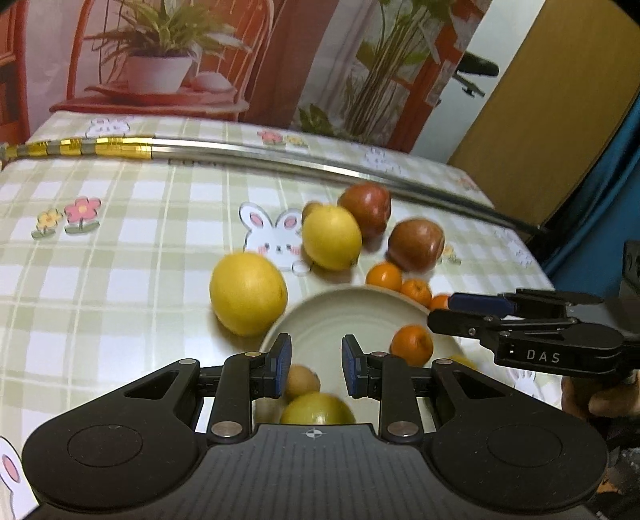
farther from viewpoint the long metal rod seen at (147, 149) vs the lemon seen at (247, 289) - the long metal rod
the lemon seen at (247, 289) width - 54 mm
